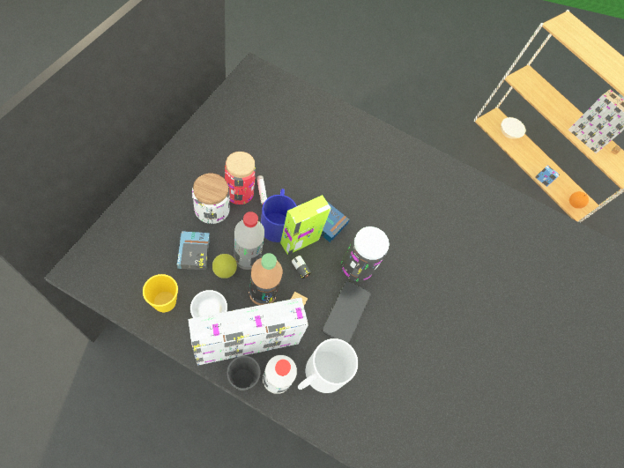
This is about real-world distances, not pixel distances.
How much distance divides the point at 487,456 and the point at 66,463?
52.29 inches

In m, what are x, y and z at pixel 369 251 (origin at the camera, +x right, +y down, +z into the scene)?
(0.126, 0.038, 1.036)

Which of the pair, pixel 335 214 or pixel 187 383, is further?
pixel 187 383

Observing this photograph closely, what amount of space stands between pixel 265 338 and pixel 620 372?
34.32 inches

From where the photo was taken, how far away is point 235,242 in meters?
1.035

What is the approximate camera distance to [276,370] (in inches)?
35.73

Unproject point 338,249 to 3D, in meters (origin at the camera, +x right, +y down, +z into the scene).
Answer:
(0.067, 0.040, 1.189)

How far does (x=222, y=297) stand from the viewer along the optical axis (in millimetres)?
1062

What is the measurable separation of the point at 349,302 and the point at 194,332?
38.9 cm

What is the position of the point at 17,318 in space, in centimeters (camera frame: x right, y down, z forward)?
(-108.9, 31.3, 172.0)

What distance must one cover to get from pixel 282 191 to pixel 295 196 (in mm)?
97

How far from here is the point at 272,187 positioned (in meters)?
1.242

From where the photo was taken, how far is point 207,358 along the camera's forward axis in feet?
3.193

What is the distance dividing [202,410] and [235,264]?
2.777 ft

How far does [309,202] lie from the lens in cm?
104.5

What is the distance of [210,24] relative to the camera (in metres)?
1.341

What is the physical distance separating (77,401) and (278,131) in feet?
3.855

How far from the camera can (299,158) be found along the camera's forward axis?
1.297 meters

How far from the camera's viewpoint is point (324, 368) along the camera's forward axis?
104.7 cm

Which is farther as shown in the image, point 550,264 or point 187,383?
point 187,383
